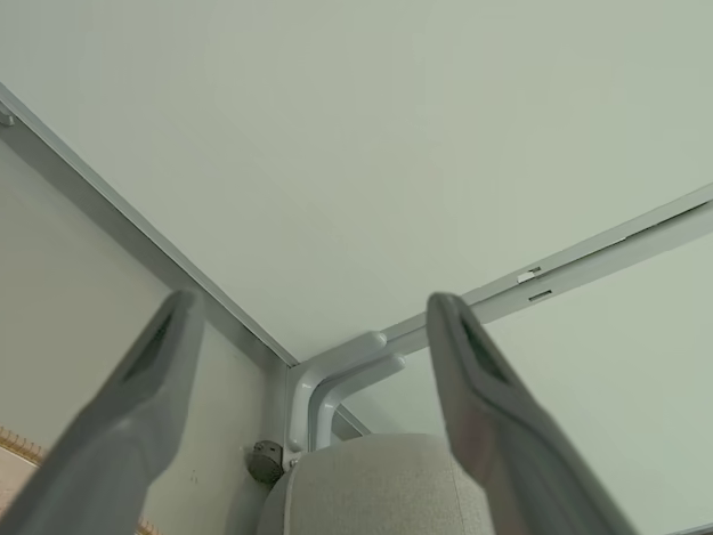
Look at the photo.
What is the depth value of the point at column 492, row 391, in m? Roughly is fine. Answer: 0.08
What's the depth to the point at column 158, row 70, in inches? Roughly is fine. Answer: 24
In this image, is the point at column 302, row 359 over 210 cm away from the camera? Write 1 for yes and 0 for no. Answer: 0
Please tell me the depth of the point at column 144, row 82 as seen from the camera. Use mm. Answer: 621
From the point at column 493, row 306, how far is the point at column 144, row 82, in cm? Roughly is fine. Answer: 58
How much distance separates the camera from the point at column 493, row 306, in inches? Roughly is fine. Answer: 35
